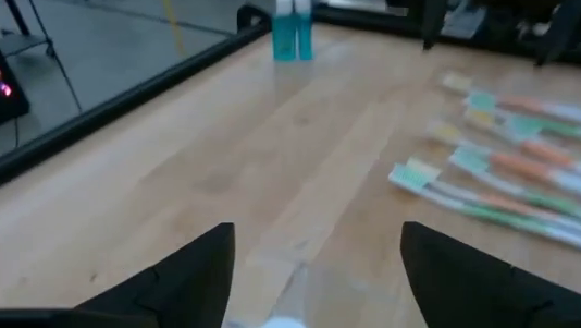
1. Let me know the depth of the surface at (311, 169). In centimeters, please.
It's roughly 34.8 centimeters from the lens.
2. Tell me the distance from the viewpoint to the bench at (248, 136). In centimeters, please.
Depth: 39.5 centimeters.
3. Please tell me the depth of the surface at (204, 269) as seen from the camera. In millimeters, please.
Roughly 77 millimeters from the viewpoint.
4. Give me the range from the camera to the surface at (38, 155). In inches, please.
It's roughly 14.2 inches from the lens.
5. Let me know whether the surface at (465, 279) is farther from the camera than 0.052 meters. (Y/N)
Y
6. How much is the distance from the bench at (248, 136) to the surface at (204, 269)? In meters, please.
About 0.323 meters apart.
